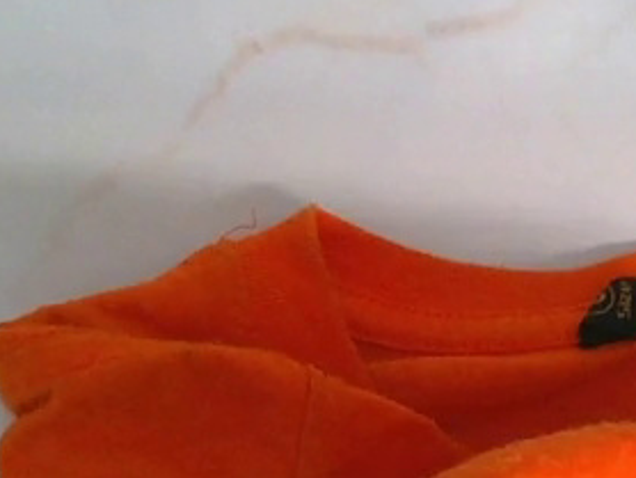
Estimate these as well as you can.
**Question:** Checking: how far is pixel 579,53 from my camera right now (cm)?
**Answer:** About 23.5 centimeters.

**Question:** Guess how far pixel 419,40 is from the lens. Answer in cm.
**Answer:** About 22.3 centimeters.

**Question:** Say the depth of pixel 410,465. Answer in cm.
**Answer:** About 17.1 centimeters.

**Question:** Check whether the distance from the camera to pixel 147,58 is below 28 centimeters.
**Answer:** Yes.

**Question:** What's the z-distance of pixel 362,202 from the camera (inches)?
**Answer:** About 8.1 inches.

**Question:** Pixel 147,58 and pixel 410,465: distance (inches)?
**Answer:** About 4.0 inches.

